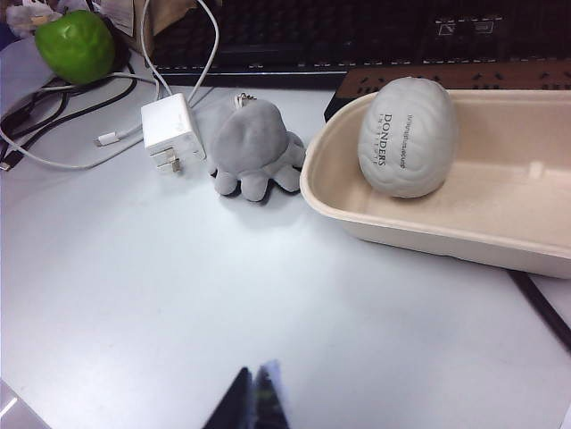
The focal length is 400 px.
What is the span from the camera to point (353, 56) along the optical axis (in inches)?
14.12

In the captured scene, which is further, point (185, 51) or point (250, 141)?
point (185, 51)

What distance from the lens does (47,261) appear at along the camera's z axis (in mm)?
319

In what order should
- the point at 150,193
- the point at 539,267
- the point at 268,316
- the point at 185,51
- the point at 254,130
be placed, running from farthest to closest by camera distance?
the point at 185,51 → the point at 150,193 → the point at 254,130 → the point at 268,316 → the point at 539,267

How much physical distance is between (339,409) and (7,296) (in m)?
0.259

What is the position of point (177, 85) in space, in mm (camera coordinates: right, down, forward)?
(-127, -143, 456)

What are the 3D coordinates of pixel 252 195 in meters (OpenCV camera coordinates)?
(-0.029, -0.013, 0.301)

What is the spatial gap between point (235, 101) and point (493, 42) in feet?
0.671

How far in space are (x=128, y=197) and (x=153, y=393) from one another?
0.578ft

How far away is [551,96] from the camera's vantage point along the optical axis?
236 millimetres

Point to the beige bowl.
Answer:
(500, 231)

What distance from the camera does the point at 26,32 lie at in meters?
0.513

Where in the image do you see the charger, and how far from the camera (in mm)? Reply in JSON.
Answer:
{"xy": [169, 130], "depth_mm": 347}

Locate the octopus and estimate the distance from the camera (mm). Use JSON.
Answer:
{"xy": [254, 152], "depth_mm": 283}

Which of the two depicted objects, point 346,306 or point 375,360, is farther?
point 346,306

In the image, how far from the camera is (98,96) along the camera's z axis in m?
0.483

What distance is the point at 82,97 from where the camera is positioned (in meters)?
0.488

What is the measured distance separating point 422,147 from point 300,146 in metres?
0.101

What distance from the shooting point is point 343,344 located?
0.742 feet

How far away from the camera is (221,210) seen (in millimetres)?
316
